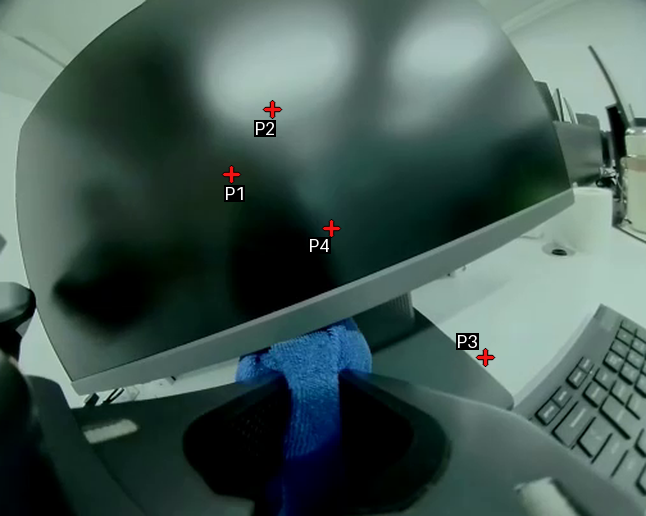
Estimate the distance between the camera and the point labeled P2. 86 mm
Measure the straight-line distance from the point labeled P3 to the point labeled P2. 307 mm
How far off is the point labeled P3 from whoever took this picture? 174 mm
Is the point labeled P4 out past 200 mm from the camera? no
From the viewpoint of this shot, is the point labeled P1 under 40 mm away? no
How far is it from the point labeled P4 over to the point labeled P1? 57 mm
